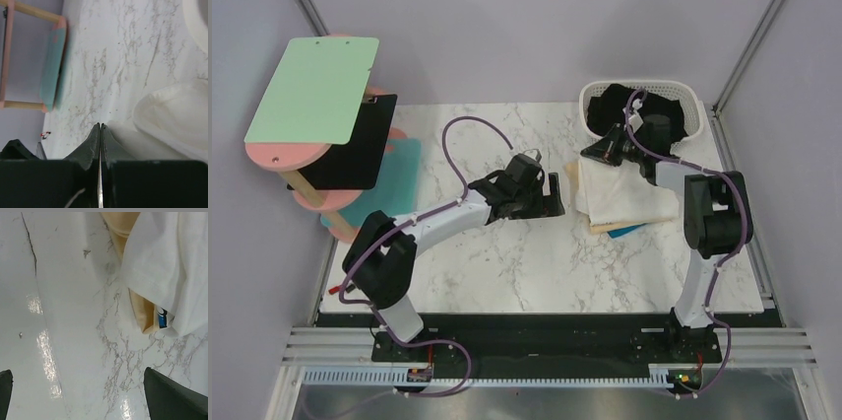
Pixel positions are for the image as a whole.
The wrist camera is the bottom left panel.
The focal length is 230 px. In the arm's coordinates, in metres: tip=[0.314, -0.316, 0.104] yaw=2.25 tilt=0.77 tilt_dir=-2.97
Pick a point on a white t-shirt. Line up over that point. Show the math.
White t-shirt: at (199, 264)
Spot straight below the gripper: (39, 347)
Offset right in the picture ≈ 0.107 m
Offset up in the picture ≈ 0.075 m
Picture right, in the arm's axes = (cos(yaw), sin(yaw)) = (cos(2.25), sin(2.25)) = (-0.628, 0.778)
Picture up, in the arm's axes = (-sin(yaw), cos(yaw)) = (-0.778, -0.628)
Move = offset right × picture right + offset up × picture up = 0.107 × (-0.628, 0.778) + 0.075 × (-0.778, -0.628) = (-0.126, 0.036) m
New position = tip + move = (0.314, -0.316) + (-0.126, 0.036) = (0.188, -0.280) m
Distance to move = √((-0.126)² + 0.036²) = 0.131 m
Lined up already (within 0.02 m)? 0.131 ≥ 0.02, so no
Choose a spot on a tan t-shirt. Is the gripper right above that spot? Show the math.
Tan t-shirt: at (140, 314)
Spot straight below the gripper: (39, 347)
Offset right in the picture ≈ 0.121 m
Offset up in the picture ≈ 0.029 m
Picture right, in the arm's axes = (cos(yaw), sin(yaw)) = (cos(2.25), sin(2.25)) = (-0.628, 0.778)
Picture up, in the arm's axes = (-sin(yaw), cos(yaw)) = (-0.778, -0.628)
Move = offset right × picture right + offset up × picture up = 0.121 × (-0.628, 0.778) + 0.029 × (-0.778, -0.628) = (-0.099, 0.076) m
New position = tip + move = (0.314, -0.316) + (-0.099, 0.076) = (0.215, -0.240) m
Distance to move = √((-0.099)² + 0.076²) = 0.125 m
Lined up (within 0.02 m)? 0.125 ≥ 0.02, so no
